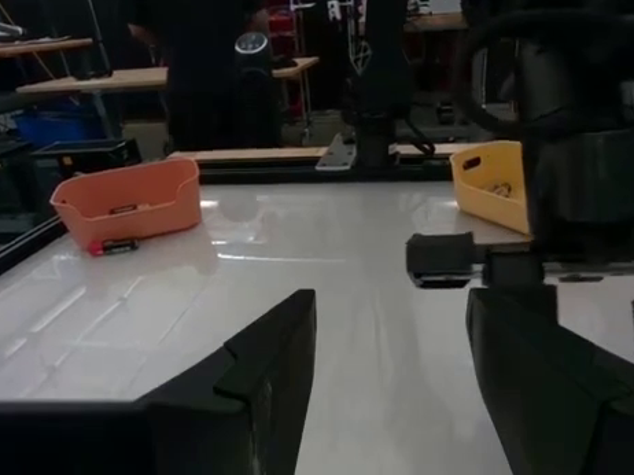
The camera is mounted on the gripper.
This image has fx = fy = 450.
Relative to the gripper, the battery seen at (118, 245) is on the left.
